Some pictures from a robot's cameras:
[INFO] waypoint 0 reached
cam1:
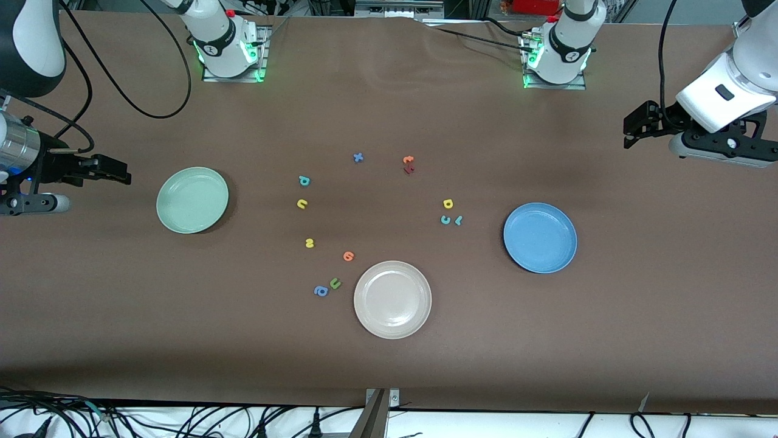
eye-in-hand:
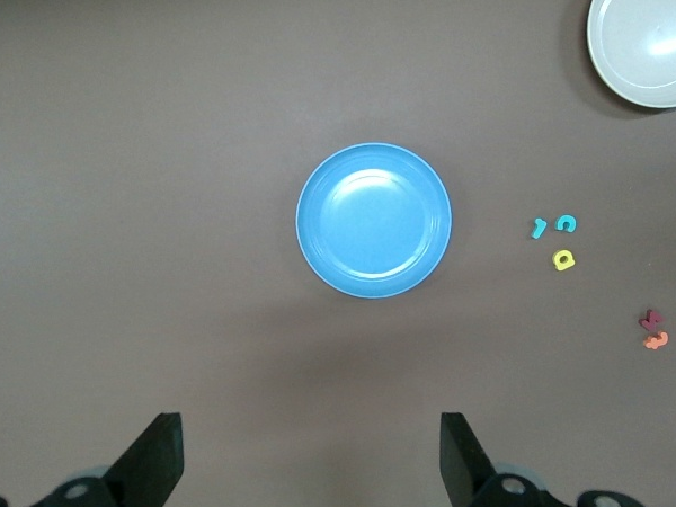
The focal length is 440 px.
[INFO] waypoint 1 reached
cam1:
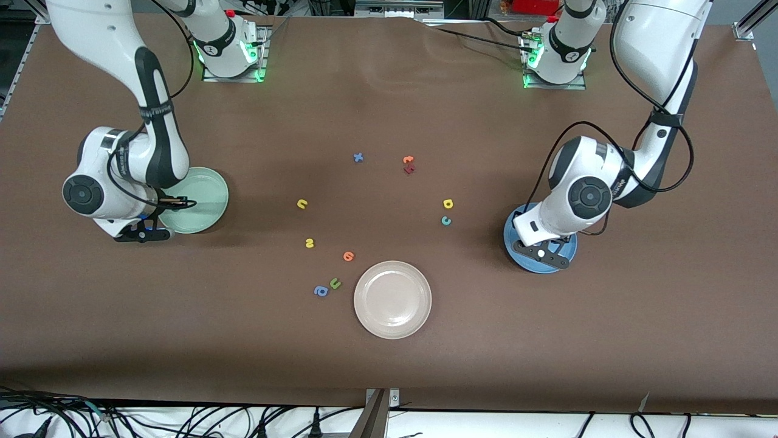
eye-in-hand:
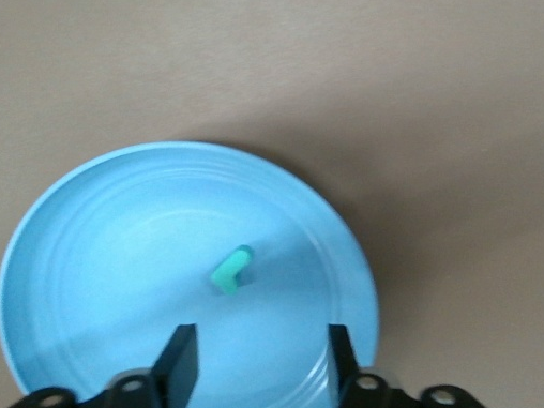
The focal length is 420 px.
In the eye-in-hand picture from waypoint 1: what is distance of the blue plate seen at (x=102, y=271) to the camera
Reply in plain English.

The blue plate seen at (x=102, y=271) lies at roughly 23.1 centimetres from the camera.

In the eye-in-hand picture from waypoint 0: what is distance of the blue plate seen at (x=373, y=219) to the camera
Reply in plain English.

The blue plate seen at (x=373, y=219) sits 57.1 centimetres from the camera.

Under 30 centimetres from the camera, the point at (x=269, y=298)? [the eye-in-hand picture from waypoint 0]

no

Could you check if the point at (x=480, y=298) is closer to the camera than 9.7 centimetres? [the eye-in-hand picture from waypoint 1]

no

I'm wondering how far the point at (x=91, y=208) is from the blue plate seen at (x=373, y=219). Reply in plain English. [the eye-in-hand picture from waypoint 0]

Going straight from the blue plate seen at (x=373, y=219) to the point at (x=91, y=208) covers 37.6 centimetres.

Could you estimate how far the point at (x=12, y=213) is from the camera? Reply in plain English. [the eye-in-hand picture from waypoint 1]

Relative to the camera, the point at (x=12, y=213) sits at a depth of 23.4 centimetres.

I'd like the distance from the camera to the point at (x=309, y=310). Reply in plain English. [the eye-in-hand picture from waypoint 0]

From the lens, the point at (x=309, y=310) is about 59.7 centimetres away.

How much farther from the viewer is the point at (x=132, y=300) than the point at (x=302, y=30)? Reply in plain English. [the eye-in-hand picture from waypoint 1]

The depth of the point at (x=132, y=300) exceeds that of the point at (x=302, y=30) by 3.2 centimetres.

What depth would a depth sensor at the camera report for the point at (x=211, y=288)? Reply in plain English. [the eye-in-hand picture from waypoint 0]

From the lens, the point at (x=211, y=288) is about 59.5 centimetres away.

